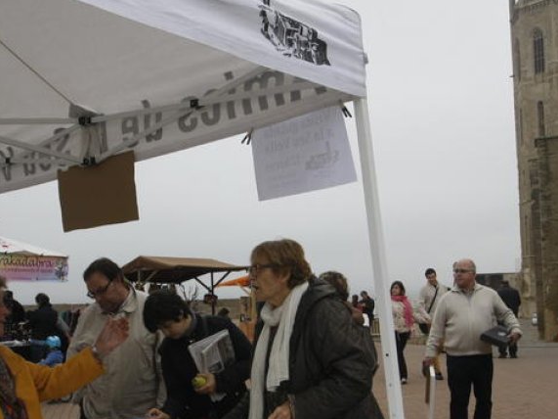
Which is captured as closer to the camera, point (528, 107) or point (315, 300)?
point (315, 300)

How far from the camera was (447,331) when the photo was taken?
24.3ft

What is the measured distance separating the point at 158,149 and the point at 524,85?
79083 millimetres

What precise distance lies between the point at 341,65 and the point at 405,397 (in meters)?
9.19

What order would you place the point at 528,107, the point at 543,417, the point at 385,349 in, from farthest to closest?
the point at 528,107
the point at 543,417
the point at 385,349

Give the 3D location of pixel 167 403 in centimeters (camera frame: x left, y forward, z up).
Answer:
(64, 415, -112)

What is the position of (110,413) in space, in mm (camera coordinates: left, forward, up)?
(1030, 4391, -1247)

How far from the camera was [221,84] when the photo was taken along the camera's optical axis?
172 inches

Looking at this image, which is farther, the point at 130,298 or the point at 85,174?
the point at 85,174

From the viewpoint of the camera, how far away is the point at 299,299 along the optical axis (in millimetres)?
3262

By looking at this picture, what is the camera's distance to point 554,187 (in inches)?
1826

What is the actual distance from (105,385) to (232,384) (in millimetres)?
906

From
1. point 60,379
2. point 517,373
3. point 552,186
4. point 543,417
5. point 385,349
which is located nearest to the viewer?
point 60,379

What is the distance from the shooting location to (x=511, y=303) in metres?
20.3

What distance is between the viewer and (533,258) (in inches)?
2054

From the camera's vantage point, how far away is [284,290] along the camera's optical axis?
334cm

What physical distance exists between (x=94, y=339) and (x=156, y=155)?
4.36 feet

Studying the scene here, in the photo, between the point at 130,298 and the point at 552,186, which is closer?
the point at 130,298

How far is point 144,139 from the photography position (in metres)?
4.85

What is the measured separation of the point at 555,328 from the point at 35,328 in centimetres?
3248

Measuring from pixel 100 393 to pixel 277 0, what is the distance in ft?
8.45

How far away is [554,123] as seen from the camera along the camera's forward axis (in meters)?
75.6

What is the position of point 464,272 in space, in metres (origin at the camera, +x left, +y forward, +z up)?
(-1.89, 7.49, -0.65)
